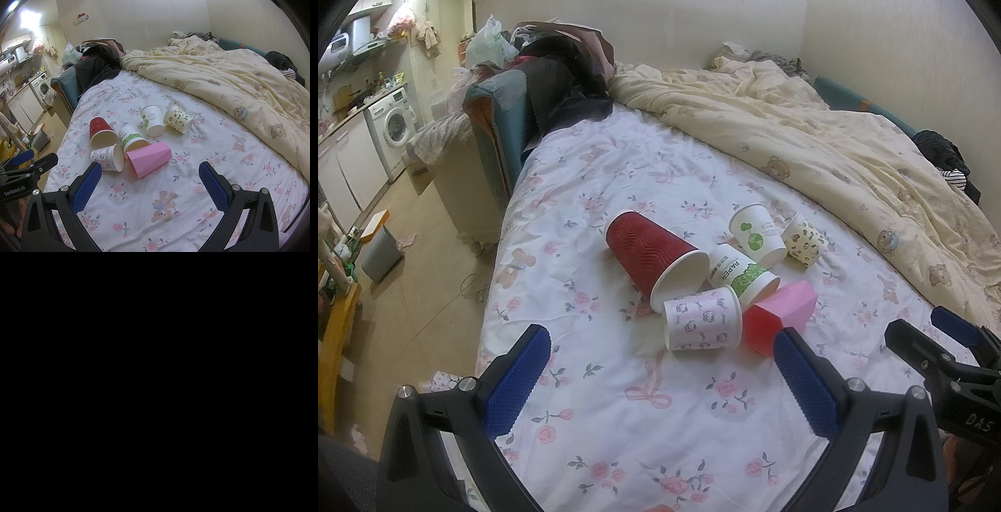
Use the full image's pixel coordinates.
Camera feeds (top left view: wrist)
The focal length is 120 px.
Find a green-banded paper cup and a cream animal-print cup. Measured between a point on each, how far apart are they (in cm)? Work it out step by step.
Green-banded paper cup: pixel (132, 138), depth ≈ 28.3 cm
Cream animal-print cup: pixel (177, 119), depth ≈ 33.2 cm
Difference in the image plane ≈ 13.1 cm
Depth difference = 33.2 - 28.3 = 4.9 cm
Total distance = √(difference in the image plane² + depth difference²) = √(13.1² + 4.9²) = 14.0 cm
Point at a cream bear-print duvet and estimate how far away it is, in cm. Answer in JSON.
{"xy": [232, 77], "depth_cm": 43.0}
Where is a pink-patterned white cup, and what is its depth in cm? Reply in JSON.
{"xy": [108, 158], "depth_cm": 25.3}
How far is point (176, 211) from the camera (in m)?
0.199
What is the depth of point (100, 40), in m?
0.966
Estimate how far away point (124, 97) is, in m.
0.547
